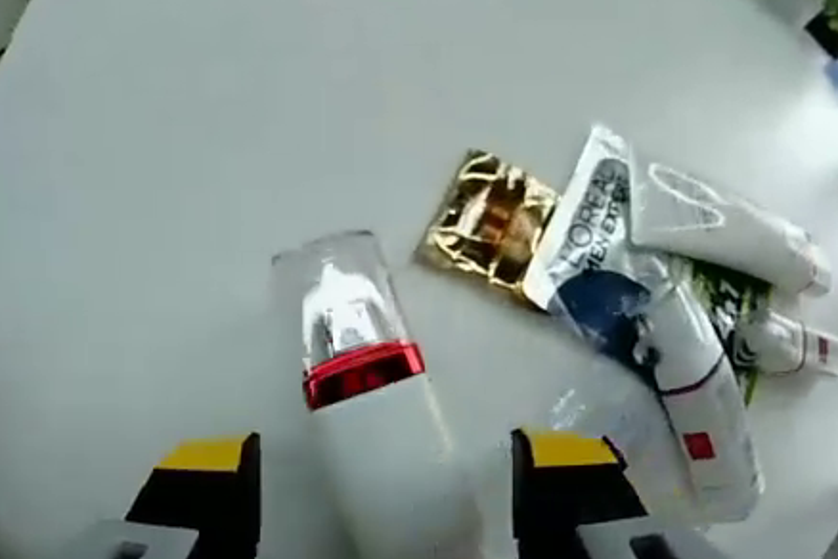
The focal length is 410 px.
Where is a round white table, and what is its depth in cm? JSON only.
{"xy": [238, 79], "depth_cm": 19.6}
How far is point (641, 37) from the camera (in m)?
0.234
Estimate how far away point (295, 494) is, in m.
0.129
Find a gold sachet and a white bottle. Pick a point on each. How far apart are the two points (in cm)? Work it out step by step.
Gold sachet: at (490, 224), depth ~ 16.6 cm
White bottle: at (400, 500), depth ~ 9.7 cm
Offset in the image plane ~ 9.1 cm
Depth offset = 16.6 - 9.7 = 6.9 cm
Straight-line distance = sqrt(offset in the image plane**2 + depth offset**2) = sqrt(9.1**2 + 6.9**2) = 11.4 cm
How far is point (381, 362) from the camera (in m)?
0.110
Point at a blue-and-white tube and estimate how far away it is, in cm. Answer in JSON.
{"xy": [586, 223], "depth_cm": 16.8}
